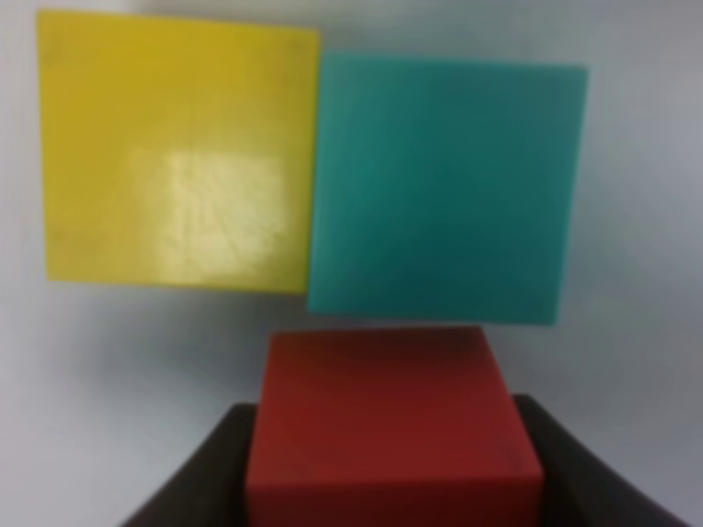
Input: With y pointing up, when moving the mouse from the teal cube at <445, 187> to the red cube at <390, 422>, is the vertical offset negative or positive?
a) negative
b) positive
Output: a
Input: To carry something from the teal cube at <445, 187> over to the yellow cube at <177, 148>, which direction in the camera image does the arm travel, left or right?
a) left
b) right
Output: a
Input: After turning the printed photo 180 degrees, which side of the red cube at <390, 422> is the yellow cube at <177, 148> on, right or left?
a) left
b) right
Output: b
Input: Cropping away the upper part of the picture bit by bit, which of the red cube at <390, 422> or the yellow cube at <177, 148> is the last to remain?
a) the yellow cube
b) the red cube
Output: b
